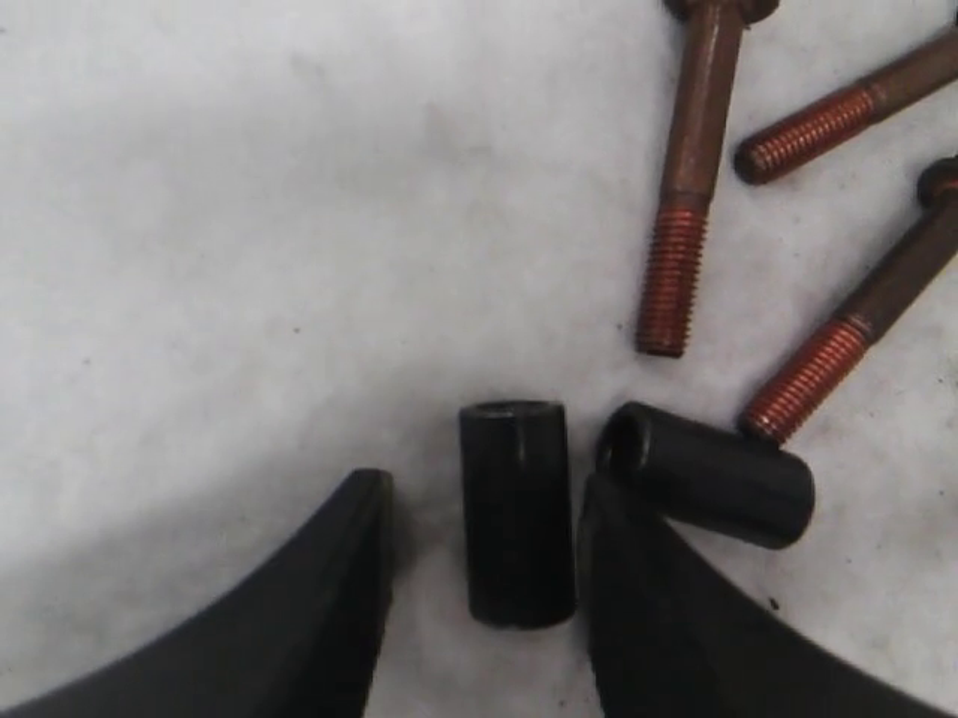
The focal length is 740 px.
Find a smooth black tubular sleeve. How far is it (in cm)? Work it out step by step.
Position in the image: (517, 510)
Endpoints: (465, 518), (571, 512)
Span in pixels = √((571 - 465)² + (518 - 512)²) = 106 px
True span ≈ 1.7 cm
Distance = focal length × true span / span in pixels = 740 × 1.7 / 106 = 11.9 cm
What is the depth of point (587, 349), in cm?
13.5
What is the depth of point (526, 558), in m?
0.11
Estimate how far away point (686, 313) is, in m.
0.13
